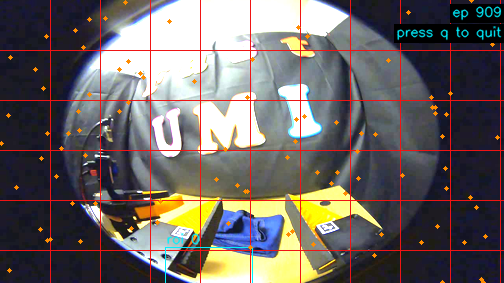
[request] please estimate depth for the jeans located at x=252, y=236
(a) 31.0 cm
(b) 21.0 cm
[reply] a
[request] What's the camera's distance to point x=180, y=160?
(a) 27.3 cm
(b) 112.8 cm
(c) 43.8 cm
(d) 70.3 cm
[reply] d
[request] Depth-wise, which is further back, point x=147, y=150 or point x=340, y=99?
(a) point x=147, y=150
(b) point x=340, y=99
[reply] a
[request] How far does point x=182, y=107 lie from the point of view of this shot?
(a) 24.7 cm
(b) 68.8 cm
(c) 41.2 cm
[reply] b
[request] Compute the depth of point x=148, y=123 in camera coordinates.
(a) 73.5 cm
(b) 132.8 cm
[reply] a
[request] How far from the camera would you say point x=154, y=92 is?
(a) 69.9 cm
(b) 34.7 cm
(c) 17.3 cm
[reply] a
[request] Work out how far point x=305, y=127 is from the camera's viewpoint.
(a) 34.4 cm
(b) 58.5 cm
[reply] b
